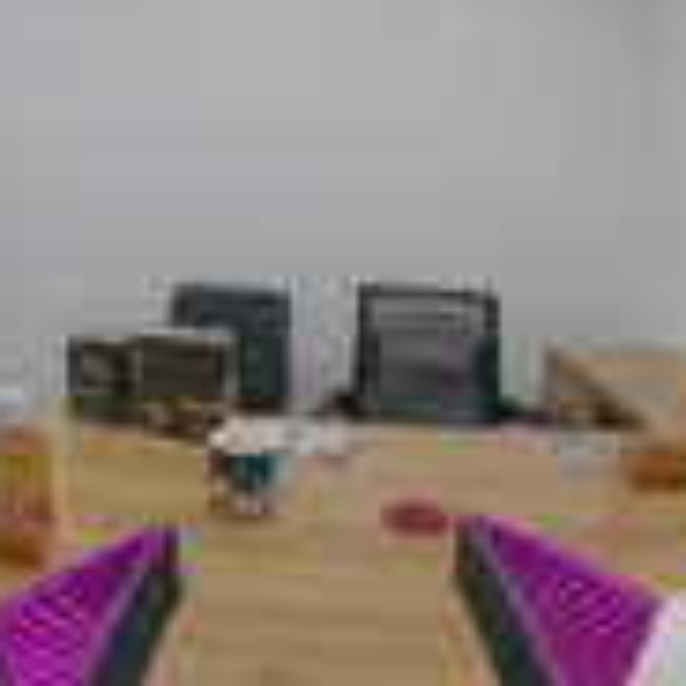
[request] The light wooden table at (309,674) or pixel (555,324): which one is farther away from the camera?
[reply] Pixel (555,324) is further.
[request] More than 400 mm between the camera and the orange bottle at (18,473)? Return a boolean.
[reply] True
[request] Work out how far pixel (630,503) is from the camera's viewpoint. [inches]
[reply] Its depth is about 34.5 in.
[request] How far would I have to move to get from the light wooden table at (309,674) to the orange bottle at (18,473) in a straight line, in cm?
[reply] 32.4 cm or so.
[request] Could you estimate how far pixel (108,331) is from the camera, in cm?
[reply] Somewhere near 100.5 cm.
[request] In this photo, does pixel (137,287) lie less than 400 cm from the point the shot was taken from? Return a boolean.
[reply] True
